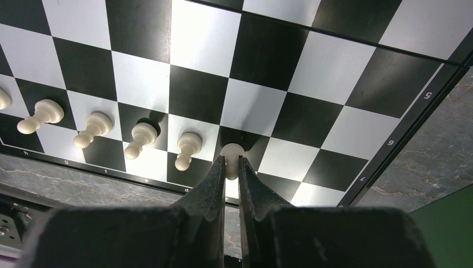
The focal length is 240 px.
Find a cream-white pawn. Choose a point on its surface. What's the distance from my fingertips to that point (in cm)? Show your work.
Where the fingertips would meet: at (232, 163), depth ≈ 14.9 cm
Cream-white pawn: at (99, 125), depth ≈ 14.8 cm
Ahead = object depth - fingertip depth = 14.8 - 14.9 = -0.1 cm
Right of the fingertips ≈ -8.2 cm
Down from the fingertips ≈ -2.3 cm
Straight-line distance = √(ahead² + right² + down²) = √((-0.1)² + (-8.2)² + (-2.3)²) = 8.5 cm
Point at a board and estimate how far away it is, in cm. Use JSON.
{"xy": [310, 86], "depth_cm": 12.4}
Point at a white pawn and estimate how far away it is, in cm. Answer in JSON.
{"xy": [48, 110], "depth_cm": 14.6}
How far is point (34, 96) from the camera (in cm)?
14.9
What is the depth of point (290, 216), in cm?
3.3
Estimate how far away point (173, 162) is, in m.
0.170
